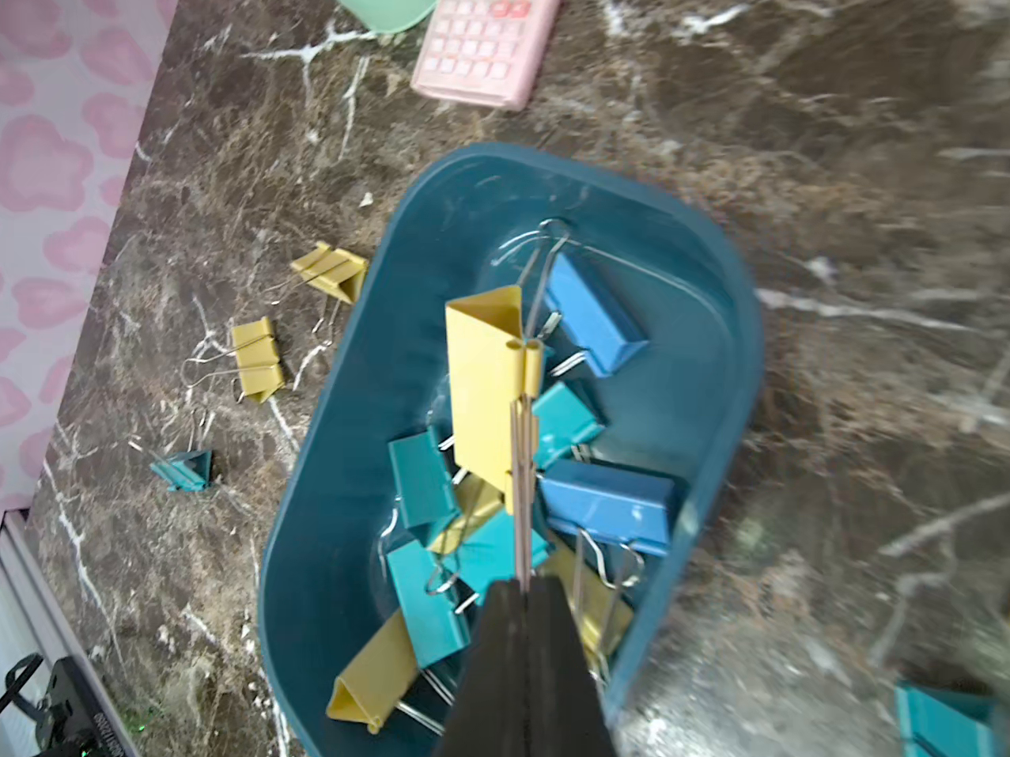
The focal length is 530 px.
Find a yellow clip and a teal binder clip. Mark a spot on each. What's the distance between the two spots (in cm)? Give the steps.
Yellow clip: at (375, 680), depth ≈ 23.4 cm
Teal binder clip: at (428, 502), depth ≈ 25.1 cm
Offset across the image ≈ 7.1 cm
Depth offset = 25.1 - 23.4 = 1.7 cm
Total distance = √(offset across the image² + depth offset²) = √(7.1² + 1.7²) = 7.3 cm
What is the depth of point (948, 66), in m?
0.193
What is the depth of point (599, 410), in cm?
24.2
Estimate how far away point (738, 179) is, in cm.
22.7
